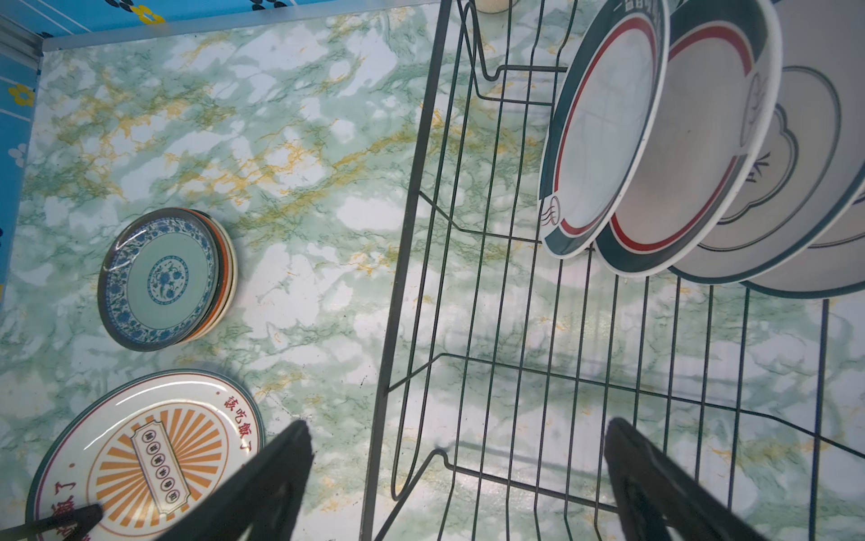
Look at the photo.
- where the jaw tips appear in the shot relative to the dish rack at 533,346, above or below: Below
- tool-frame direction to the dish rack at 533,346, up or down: Down
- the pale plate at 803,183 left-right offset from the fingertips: Right: 0.198 meters
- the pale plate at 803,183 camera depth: 0.170 meters
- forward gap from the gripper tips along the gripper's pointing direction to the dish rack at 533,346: 0.180 meters
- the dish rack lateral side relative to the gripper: Right
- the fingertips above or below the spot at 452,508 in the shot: Above
